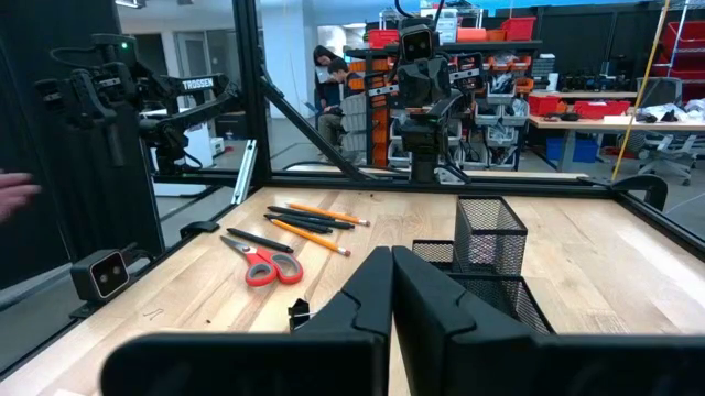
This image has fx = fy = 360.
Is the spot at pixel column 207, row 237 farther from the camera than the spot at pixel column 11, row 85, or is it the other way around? The spot at pixel column 11, row 85
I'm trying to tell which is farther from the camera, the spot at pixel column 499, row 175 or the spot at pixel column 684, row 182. The spot at pixel column 684, row 182
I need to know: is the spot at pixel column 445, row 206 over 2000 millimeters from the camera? No
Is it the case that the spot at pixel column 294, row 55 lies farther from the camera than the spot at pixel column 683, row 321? Yes
